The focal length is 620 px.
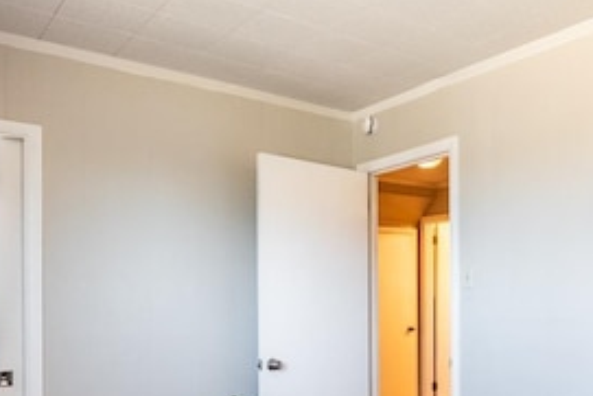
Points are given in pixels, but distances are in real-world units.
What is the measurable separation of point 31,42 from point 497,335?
2585mm

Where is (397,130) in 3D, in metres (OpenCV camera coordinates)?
(0.63, -0.40, 3.79)

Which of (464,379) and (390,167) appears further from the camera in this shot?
(390,167)

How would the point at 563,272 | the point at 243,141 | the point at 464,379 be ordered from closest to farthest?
the point at 563,272, the point at 464,379, the point at 243,141

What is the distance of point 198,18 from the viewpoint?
9.71ft

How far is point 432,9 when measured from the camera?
2.65 meters

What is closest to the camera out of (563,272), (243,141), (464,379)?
(563,272)

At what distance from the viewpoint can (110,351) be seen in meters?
3.29

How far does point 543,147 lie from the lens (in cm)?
279

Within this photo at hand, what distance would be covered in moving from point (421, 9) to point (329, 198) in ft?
4.70

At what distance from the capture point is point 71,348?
321 cm

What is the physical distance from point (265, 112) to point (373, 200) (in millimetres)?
837

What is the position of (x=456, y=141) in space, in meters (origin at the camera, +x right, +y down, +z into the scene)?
(0.87, -0.30, 3.31)

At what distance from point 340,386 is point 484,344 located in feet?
3.50

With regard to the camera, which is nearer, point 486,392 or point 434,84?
point 486,392

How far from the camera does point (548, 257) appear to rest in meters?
2.69

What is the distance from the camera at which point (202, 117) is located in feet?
12.2

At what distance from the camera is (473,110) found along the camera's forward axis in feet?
10.6

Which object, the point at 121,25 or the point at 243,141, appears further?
the point at 243,141

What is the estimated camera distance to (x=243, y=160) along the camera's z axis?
3789 millimetres

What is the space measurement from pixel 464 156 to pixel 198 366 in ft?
6.05

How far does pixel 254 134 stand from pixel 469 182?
1324 mm

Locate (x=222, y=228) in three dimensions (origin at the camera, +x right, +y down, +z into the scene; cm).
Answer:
(-38, 19, 366)
